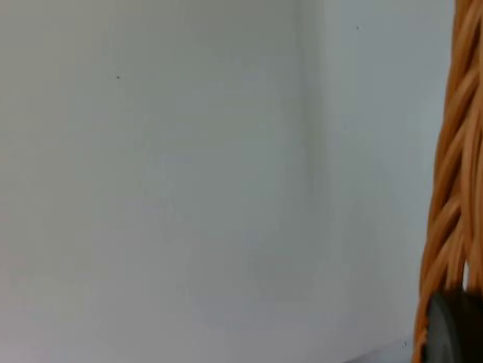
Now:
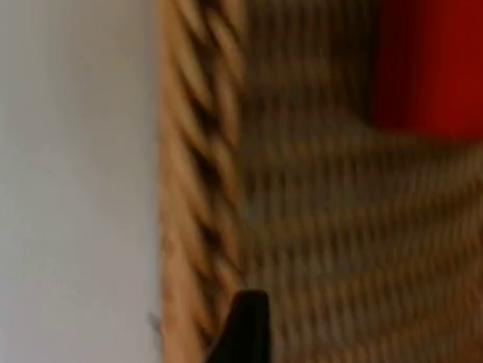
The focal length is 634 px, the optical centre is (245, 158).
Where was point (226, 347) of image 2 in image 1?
on the gripper
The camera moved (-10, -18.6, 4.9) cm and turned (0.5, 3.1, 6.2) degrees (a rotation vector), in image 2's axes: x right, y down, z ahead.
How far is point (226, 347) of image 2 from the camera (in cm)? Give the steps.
Same point in image 1: it moves with the camera, so can't triangulate
Depth by eye ≈ 12.3 cm
